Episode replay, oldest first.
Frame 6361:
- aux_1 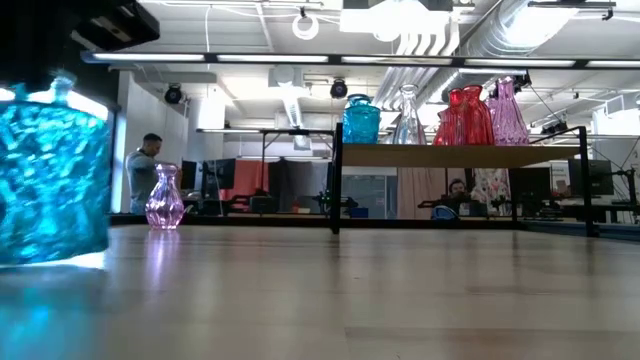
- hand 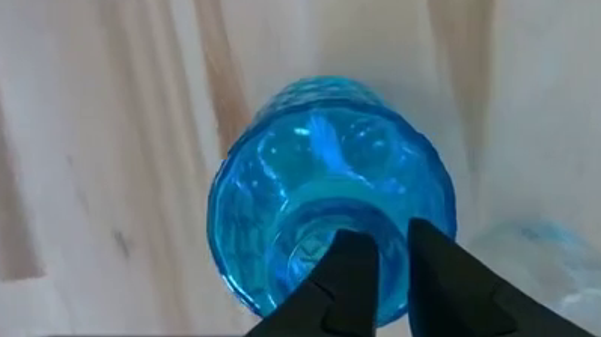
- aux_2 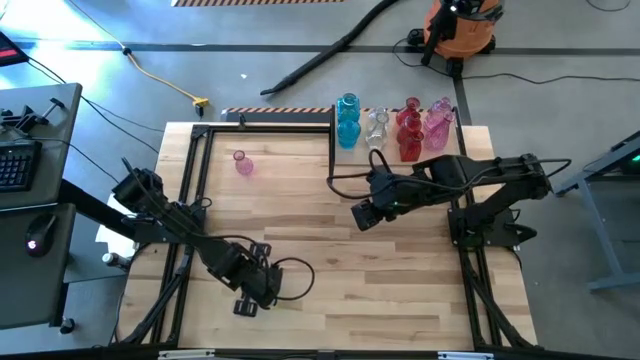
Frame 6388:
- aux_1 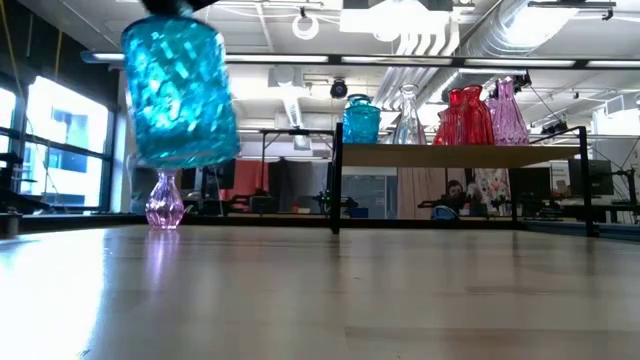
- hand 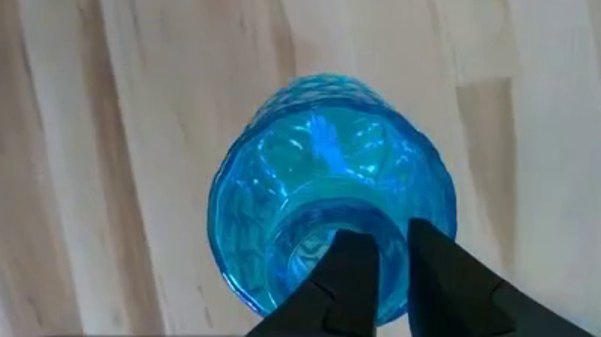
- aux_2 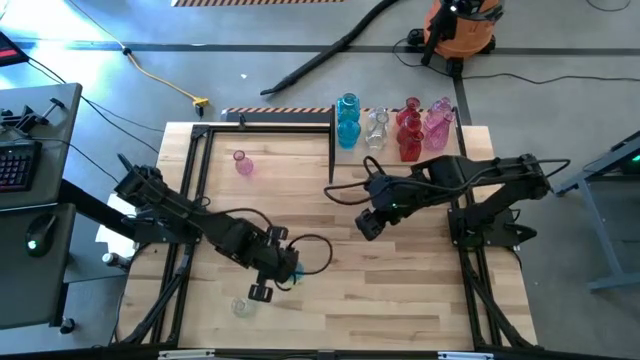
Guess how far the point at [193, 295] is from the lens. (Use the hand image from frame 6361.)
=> approx. 0.225 metres
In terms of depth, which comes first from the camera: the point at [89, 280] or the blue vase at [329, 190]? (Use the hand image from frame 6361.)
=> the blue vase at [329, 190]
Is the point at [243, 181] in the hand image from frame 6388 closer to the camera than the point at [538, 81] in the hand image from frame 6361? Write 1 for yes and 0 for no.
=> 1
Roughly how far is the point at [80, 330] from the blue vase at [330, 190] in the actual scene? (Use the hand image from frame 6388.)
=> approx. 0.231 metres
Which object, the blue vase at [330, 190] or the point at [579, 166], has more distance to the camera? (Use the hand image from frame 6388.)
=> the point at [579, 166]
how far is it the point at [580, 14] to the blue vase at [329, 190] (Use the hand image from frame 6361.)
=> approx. 0.150 metres
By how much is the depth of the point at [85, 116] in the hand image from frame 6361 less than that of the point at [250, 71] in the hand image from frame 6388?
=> 0.057 metres
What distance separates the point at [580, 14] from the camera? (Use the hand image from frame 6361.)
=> approx. 0.189 metres
